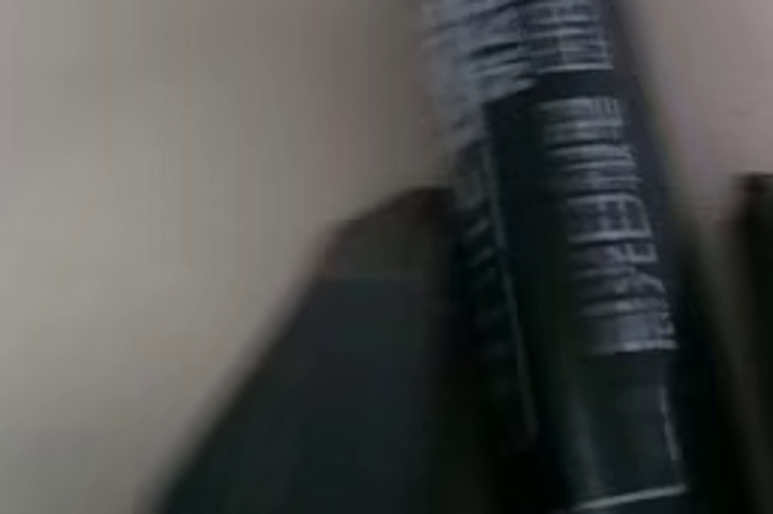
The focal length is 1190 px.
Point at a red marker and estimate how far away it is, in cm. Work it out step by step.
Location: (563, 302)
Endpoints: (467, 308), (693, 257)
Span in pixels = sqrt((693 - 467)^2 + (308 - 257)^2) = 232 px
Physical span ≈ 1.7 cm
Distance from the camera = focal length * physical span / span in pixels = 1190 * 1.7 / 232 = 8.7 cm
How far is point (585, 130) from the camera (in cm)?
9.1
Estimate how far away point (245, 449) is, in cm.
6.6
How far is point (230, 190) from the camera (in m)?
0.109
